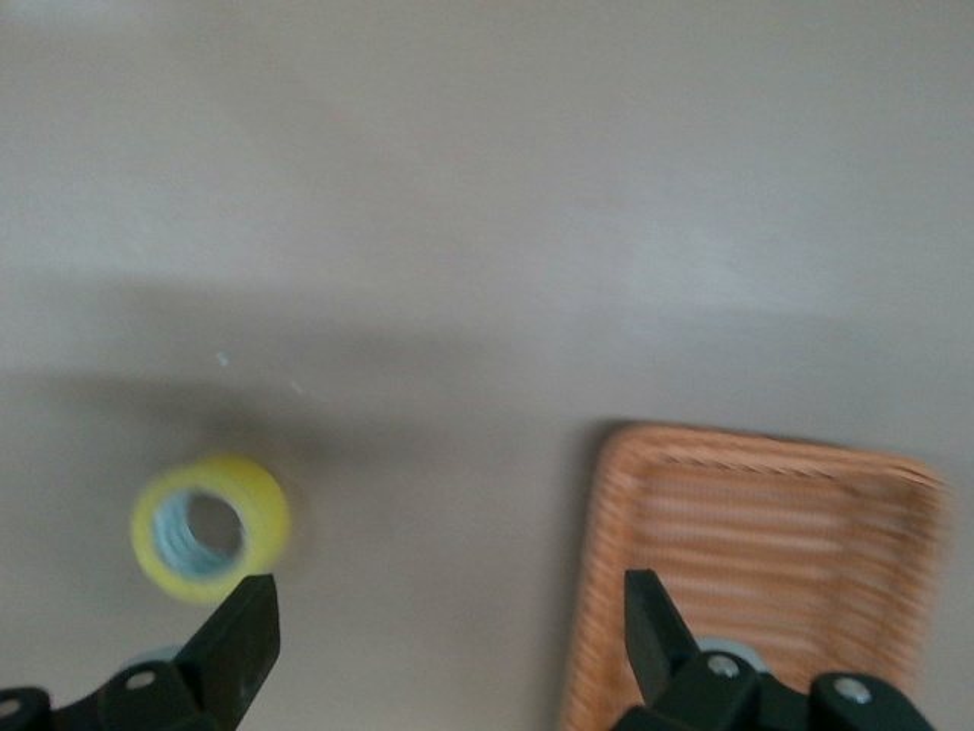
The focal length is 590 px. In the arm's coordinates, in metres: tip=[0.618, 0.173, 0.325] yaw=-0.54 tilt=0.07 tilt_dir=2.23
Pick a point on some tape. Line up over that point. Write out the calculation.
Tape: pixel (194, 571)
Going straight down, the gripper lands at: (501, 406)
Error right in the picture ~ -0.245 m
Error up in the picture ~ -0.127 m
Picture right, in the arm's axes = (cos(yaw), sin(yaw)) = (cos(-0.54), sin(-0.54)) = (0.858, -0.514)
Picture up, in the arm's axes = (-sin(yaw), cos(yaw)) = (0.514, 0.858)
Move = error right * picture right + error up * picture up = -0.245 * (0.858, -0.514) + (-0.127) * (0.514, 0.858) = (-0.275, 0.017) m
Goal = tip + move = (0.618, 0.173) + (-0.275, 0.017) = (0.343, 0.190) m
Distance to move = sqrt((-0.275)**2 + 0.017**2) = 0.276 m
Lined up already (within 0.02 m)? 0.276 >= 0.02, so no
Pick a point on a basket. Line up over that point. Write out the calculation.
Basket: pixel (793, 549)
Going straight down, the gripper lands at: (501, 406)
Error right in the picture ~ 0.240 m
Error up in the picture ~ -0.120 m
Picture right, in the arm's axes = (cos(yaw), sin(yaw)) = (cos(-0.54), sin(-0.54)) = (0.858, -0.514)
Picture up, in the arm's axes = (-sin(yaw), cos(yaw)) = (0.514, 0.858)
Move = error right * picture right + error up * picture up = 0.240 * (0.858, -0.514) + (-0.120) * (0.514, 0.858) = (0.144, -0.226) m
Goal = tip + move = (0.618, 0.173) + (0.144, -0.226) = (0.762, -0.053) m
Distance to move = sqrt(0.144**2 + (-0.226)**2) = 0.268 m
Lined up already (within 0.02 m)? 0.268 >= 0.02, so no
